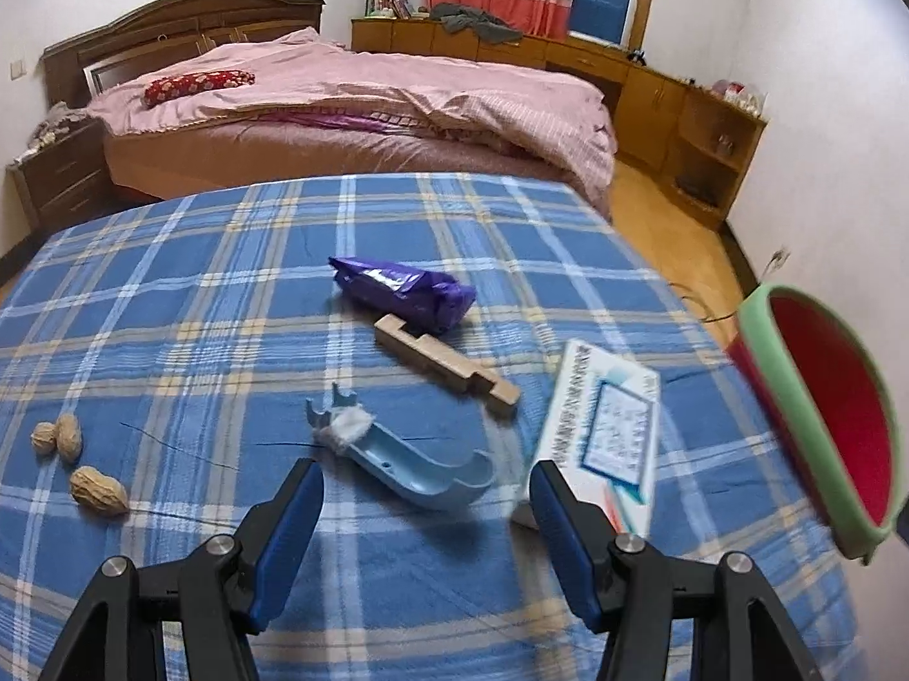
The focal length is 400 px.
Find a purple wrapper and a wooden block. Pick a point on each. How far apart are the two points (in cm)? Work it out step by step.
Purple wrapper: pixel (430, 299), depth: about 18.5 cm
Wooden block: pixel (423, 352), depth: about 17.8 cm
Offset in the image plane: about 2.5 cm
Depth offset = 18.5 - 17.8 = 0.7 cm
Straight-line distance = sqrt(offset in the image plane^2 + depth offset^2) = sqrt(2.5^2 + 0.7^2) = 2.6 cm
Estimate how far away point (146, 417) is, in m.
0.15
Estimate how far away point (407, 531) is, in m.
0.13
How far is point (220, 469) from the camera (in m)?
0.14
